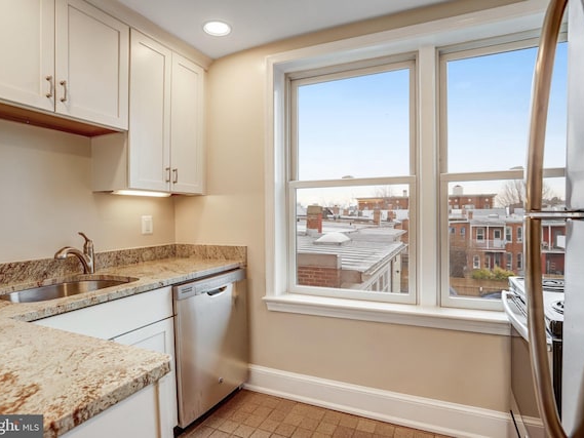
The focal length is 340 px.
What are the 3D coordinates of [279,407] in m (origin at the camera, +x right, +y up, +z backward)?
(-0.07, -1.17, -2.09)

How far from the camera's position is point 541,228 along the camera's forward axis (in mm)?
551

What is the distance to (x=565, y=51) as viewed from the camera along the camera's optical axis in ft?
5.09

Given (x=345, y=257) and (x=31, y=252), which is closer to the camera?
(x=31, y=252)

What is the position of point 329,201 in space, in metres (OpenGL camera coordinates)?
(0.26, 0.12, -2.28)

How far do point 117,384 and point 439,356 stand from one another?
1742 mm

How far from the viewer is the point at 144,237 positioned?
2.40m

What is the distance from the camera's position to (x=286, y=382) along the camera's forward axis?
2.21 m

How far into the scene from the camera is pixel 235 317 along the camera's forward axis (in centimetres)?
220

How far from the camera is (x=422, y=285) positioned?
196 cm

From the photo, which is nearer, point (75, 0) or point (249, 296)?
point (75, 0)

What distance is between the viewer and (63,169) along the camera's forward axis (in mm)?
1927

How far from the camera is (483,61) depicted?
74.3 inches

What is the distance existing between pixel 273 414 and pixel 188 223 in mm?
1453

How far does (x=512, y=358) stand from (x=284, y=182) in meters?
1.66

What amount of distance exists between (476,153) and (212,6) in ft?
5.57

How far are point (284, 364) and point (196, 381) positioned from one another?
612mm

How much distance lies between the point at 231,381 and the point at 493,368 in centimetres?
151

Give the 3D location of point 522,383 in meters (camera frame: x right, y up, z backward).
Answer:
(0.93, -0.66, -1.33)

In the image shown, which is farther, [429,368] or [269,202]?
[269,202]

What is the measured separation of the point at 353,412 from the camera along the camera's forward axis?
2.00 m
